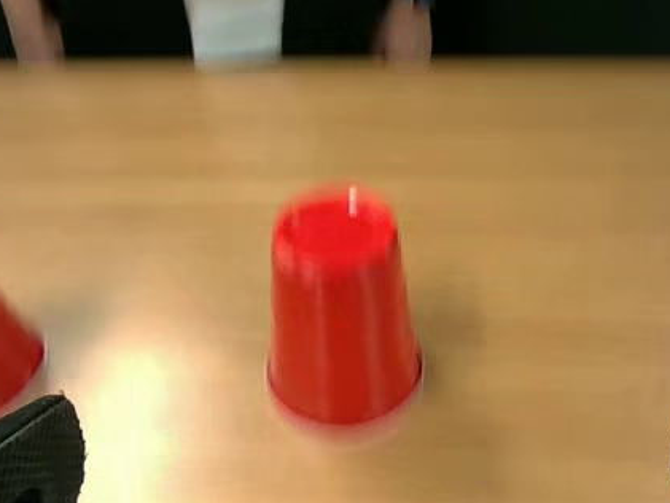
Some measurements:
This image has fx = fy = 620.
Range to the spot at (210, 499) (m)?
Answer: 0.331
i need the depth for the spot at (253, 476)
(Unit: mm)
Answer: 339
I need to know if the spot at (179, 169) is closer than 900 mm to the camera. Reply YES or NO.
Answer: YES
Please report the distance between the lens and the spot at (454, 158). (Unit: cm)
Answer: 53.7
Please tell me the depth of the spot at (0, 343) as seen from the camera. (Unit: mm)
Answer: 370
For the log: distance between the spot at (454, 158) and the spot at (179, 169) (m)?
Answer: 0.243
